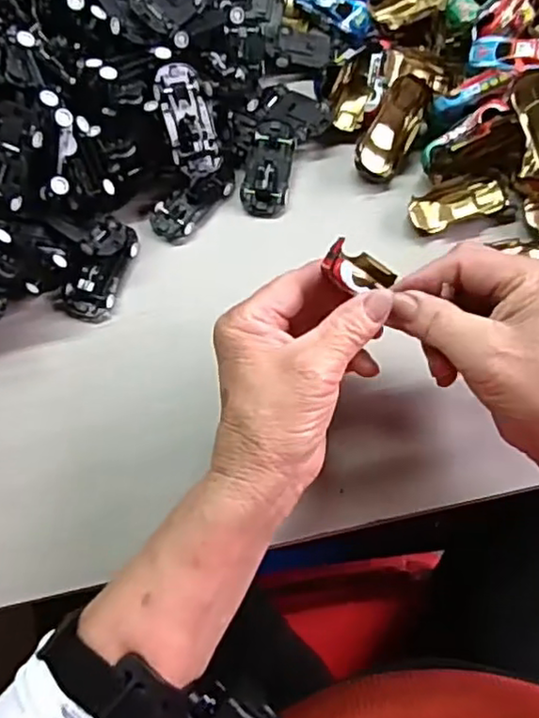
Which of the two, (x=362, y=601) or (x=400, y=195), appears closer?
(x=400, y=195)

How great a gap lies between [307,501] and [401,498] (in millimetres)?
55

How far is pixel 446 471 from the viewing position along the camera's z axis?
1.224 ft

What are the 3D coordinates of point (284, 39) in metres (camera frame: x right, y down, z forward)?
(0.012, -0.228, 0.462)

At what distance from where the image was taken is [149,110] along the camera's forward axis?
1.333ft

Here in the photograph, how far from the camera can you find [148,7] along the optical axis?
398 mm

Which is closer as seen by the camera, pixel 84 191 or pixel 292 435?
pixel 292 435

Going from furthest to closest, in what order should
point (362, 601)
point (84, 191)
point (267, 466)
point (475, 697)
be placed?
1. point (362, 601)
2. point (84, 191)
3. point (475, 697)
4. point (267, 466)

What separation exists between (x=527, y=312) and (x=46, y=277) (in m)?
0.288

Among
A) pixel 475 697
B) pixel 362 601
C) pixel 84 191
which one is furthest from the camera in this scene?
pixel 362 601

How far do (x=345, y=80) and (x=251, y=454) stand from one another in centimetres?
29.9

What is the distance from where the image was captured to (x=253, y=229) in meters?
0.437

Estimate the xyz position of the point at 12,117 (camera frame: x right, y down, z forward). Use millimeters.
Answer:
(-144, -138, 384)

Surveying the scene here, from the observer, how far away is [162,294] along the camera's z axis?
1.399 feet

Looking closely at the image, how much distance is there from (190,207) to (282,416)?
202 mm

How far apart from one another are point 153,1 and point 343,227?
0.589ft

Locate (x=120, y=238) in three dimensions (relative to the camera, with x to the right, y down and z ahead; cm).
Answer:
(-9.3, -7.7, 42.5)

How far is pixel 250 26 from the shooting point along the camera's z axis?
0.469 m

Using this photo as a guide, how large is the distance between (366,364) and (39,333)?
0.210 m

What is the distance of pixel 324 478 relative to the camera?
1.242 feet

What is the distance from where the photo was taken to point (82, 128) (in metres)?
0.401

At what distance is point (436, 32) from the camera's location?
1.492 ft

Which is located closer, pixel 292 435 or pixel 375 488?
pixel 292 435
